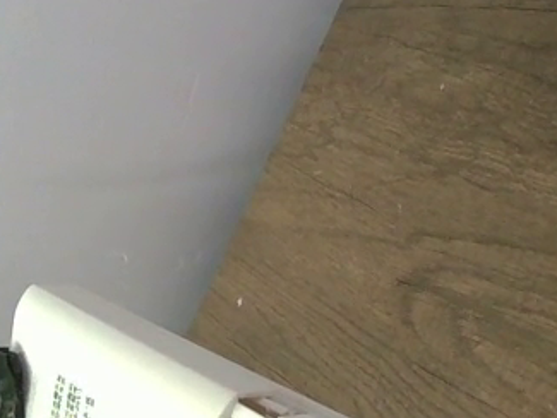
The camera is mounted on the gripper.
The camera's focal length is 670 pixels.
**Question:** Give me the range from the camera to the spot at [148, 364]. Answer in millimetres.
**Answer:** Somewhere near 127 millimetres.

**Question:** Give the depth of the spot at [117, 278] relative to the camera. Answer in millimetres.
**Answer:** Looks like 623 millimetres.

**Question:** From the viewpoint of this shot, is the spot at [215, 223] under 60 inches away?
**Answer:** yes

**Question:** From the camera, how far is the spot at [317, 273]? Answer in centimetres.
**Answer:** Maybe 48.8 centimetres.

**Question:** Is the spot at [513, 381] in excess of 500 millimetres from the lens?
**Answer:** no

